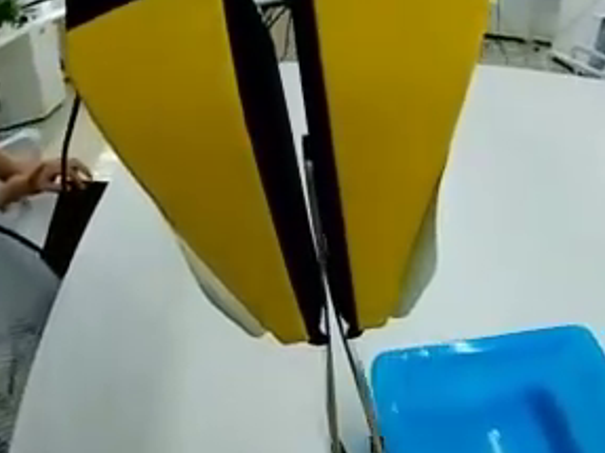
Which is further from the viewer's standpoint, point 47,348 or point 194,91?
point 47,348

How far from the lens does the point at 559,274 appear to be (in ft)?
1.003

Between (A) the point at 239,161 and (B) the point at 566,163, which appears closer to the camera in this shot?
(A) the point at 239,161

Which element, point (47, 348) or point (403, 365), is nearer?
point (403, 365)

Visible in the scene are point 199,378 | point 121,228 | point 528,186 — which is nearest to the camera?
point 199,378

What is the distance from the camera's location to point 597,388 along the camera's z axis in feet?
0.578

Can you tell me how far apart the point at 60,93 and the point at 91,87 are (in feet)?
12.724

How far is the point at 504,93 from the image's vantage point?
25.94 inches

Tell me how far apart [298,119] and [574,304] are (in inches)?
15.63

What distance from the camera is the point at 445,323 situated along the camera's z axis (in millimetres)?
275

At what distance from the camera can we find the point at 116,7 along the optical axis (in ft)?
0.150

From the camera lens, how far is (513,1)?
3.689 m

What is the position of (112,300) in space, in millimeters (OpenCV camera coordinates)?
(-143, 51, 309)

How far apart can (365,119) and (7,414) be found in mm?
314

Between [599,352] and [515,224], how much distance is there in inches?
7.73

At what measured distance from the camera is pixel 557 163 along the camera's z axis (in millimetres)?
457

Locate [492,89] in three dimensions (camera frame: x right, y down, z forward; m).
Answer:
(0.306, -0.236, 0.672)

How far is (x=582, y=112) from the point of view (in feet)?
2.003

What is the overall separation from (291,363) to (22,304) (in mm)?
210

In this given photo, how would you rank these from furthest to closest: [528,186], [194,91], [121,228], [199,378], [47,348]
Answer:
[528,186], [121,228], [47,348], [199,378], [194,91]

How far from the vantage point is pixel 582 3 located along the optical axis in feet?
9.832

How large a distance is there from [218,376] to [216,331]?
0.116ft

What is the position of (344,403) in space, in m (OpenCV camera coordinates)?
(0.022, 0.097, 0.231)
